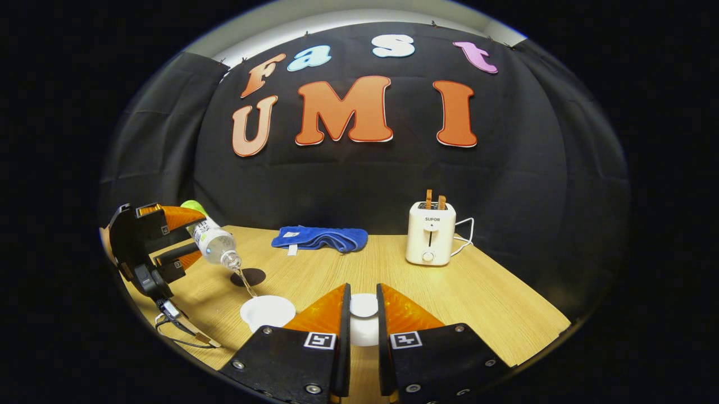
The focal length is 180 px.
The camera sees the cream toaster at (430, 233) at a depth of 39.4 centimeters.
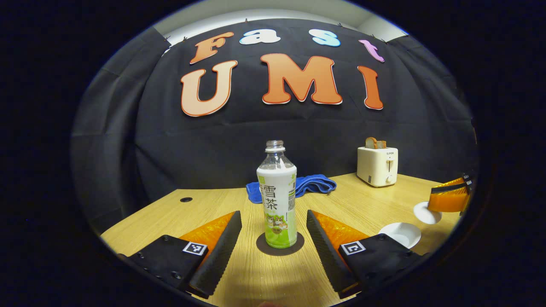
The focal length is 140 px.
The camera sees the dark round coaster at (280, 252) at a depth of 17.3 centimeters.
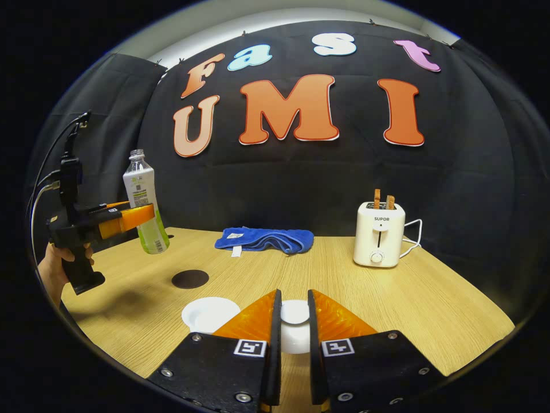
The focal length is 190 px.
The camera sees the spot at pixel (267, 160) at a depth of 65.6 centimeters.
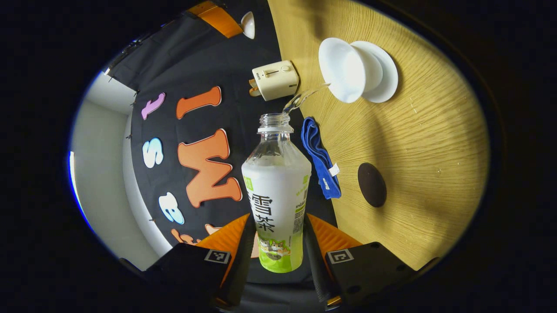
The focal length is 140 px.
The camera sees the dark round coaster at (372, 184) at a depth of 20.5 centimeters.
